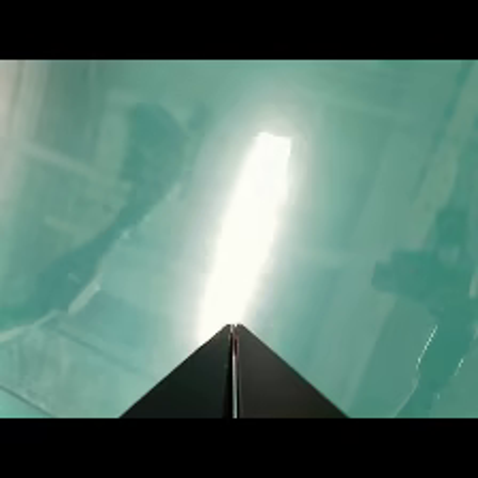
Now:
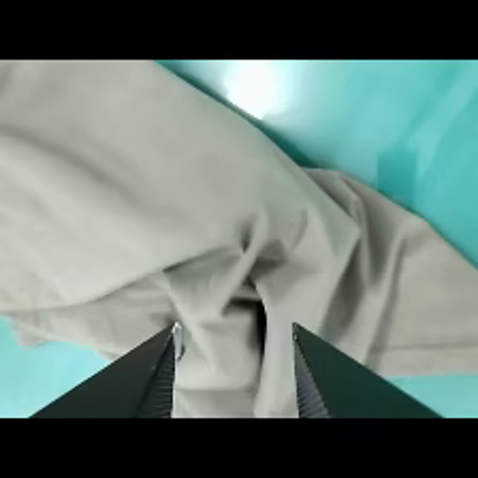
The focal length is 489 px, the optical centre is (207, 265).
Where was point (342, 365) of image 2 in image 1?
on the gripper
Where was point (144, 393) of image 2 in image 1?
on the gripper
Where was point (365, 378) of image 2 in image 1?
on the gripper
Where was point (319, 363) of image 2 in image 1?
on the gripper
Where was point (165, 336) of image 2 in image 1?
on the gripper
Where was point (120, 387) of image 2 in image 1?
on the gripper
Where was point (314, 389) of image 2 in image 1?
on the gripper
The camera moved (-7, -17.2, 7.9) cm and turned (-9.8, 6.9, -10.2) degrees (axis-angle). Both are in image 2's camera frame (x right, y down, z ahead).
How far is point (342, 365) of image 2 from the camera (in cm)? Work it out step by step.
In image 1: it moves with the camera, so can't triangulate
Depth by eye ≈ 12.9 cm
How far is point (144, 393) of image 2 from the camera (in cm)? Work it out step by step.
In image 1: it moves with the camera, so can't triangulate
Depth by eye ≈ 12.5 cm
